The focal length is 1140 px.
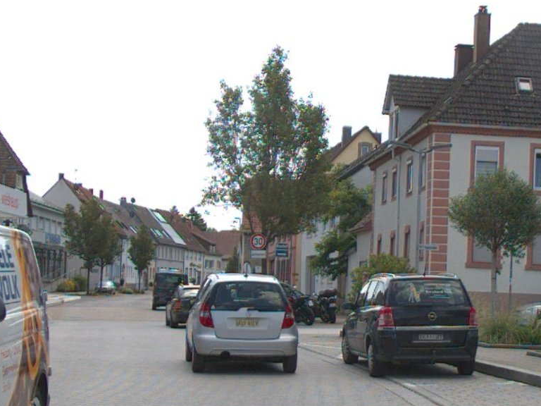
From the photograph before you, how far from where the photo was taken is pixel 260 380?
17.4 m

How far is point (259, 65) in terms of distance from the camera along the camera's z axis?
1789 inches

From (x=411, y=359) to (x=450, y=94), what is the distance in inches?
1158

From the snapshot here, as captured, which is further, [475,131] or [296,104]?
[296,104]

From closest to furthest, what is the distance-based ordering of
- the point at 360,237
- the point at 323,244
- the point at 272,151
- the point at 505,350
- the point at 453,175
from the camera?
the point at 505,350, the point at 453,175, the point at 272,151, the point at 360,237, the point at 323,244

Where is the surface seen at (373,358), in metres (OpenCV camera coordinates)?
(1.66, 2.38, 18.14)

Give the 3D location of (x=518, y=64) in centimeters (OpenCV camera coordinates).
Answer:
(978, -522, 4470)

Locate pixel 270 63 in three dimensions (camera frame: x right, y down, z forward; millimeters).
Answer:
(23, -5222, 45410)

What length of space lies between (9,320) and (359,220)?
5553 centimetres

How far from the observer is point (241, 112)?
45.7 meters

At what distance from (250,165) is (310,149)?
9.27 ft

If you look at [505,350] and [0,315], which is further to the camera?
[505,350]

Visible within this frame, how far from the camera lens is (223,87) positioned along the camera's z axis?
45283 mm

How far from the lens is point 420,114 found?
49.7 metres

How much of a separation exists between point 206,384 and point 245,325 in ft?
6.16

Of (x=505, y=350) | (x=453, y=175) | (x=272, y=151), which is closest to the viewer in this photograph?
(x=505, y=350)

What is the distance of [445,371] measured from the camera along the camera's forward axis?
18.4 m

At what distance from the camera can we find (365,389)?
16166mm

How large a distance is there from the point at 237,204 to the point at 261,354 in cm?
2663

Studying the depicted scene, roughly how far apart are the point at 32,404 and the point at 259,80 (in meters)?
36.9

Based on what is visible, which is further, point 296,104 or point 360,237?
point 360,237

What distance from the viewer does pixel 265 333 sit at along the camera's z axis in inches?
722

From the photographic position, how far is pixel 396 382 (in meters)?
17.1
